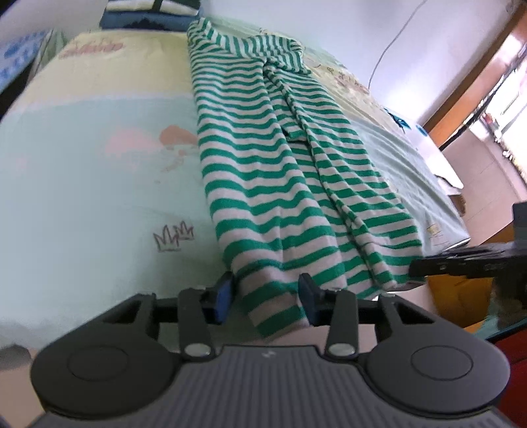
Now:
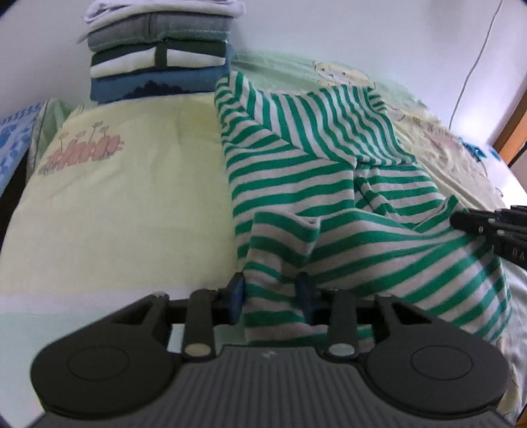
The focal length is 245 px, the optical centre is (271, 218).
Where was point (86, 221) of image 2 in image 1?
[101, 72]
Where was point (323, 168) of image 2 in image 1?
[247, 61]
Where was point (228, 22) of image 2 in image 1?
out of view
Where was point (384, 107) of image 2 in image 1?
[299, 51]
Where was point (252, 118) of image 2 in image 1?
[209, 39]
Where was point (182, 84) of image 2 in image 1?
[165, 23]
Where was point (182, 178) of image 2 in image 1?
[163, 61]
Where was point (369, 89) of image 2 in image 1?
[292, 41]
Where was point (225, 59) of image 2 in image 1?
[198, 11]
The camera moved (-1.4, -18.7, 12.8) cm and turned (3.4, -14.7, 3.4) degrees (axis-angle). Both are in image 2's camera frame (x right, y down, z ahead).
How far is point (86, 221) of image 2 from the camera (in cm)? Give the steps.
Same point in image 1: (101, 72)
Lens distortion: too large to triangulate
Estimated depth ≈ 18.2 cm
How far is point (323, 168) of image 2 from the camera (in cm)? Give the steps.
Same point in image 1: (247, 61)
Lens distortion: too large to triangulate
Estimated depth ≈ 22.5 cm
